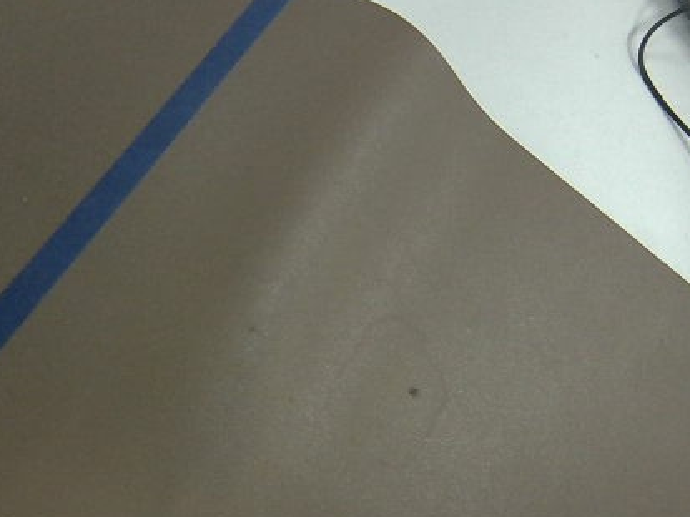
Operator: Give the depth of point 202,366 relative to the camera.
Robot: The depth is 23.5 cm.
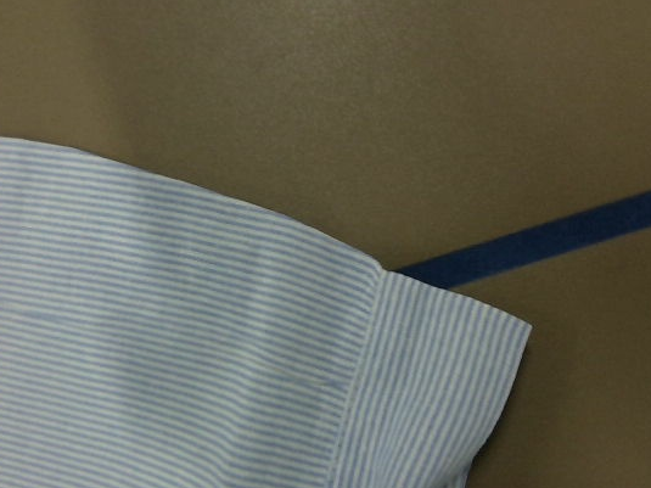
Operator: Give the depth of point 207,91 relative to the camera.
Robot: The depth is 17.7 cm.
